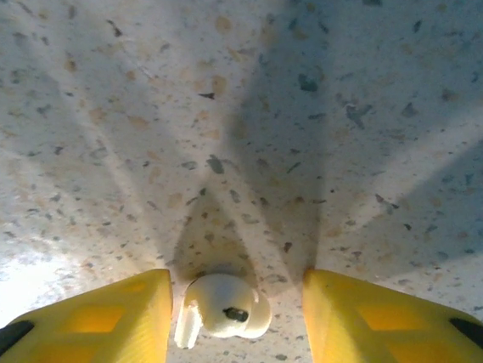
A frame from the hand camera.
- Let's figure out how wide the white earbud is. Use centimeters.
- ~1.6 centimetres
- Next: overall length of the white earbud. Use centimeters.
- ~2.5 centimetres
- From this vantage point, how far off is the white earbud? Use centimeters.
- ~8.5 centimetres
